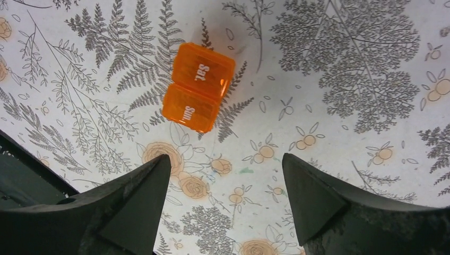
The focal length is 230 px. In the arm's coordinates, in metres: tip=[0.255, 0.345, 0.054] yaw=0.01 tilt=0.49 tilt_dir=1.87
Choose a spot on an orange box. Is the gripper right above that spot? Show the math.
Orange box: pixel (204, 68)
Going straight down, the gripper lands at: (235, 128)
Gap right in the picture ~ -0.018 m
Gap up in the picture ~ 0.052 m
Picture right, in the arm's axes = (cos(yaw), sin(yaw)) = (cos(0.01), sin(0.01)) = (1.000, 0.010)
Picture up, in the arm's axes = (-sin(yaw), cos(yaw)) = (-0.010, 1.000)
Move = gap right * picture right + gap up * picture up = -0.018 * (1.000, 0.010) + 0.052 * (-0.010, 1.000) = (-0.019, 0.052) m
Target = tip + move = (0.255, 0.345) + (-0.019, 0.052) = (0.236, 0.397) m
Distance to move = sqrt((-0.019)**2 + 0.052**2) = 0.055 m
Lined up (within 0.02 m)? 0.055 >= 0.02, so no
